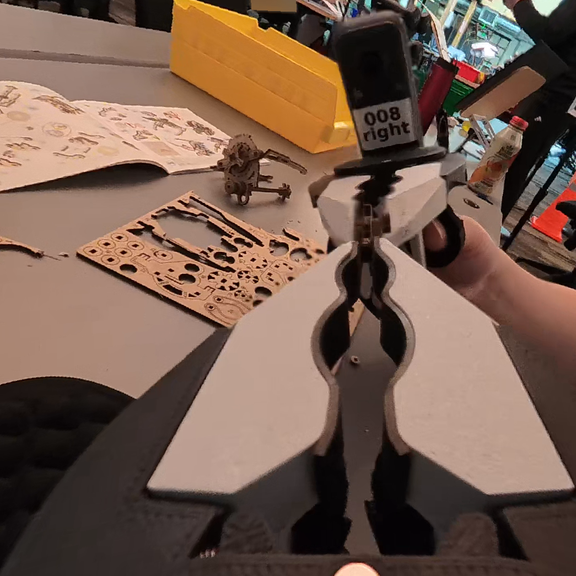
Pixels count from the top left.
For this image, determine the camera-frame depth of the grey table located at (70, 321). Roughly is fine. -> roughly 26 centimeters
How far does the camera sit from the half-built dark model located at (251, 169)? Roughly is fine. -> roughly 43 centimeters
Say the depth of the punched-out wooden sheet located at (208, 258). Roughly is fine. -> roughly 34 centimeters
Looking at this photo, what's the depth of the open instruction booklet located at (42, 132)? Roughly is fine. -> roughly 39 centimeters
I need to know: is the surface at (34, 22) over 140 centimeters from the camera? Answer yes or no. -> no
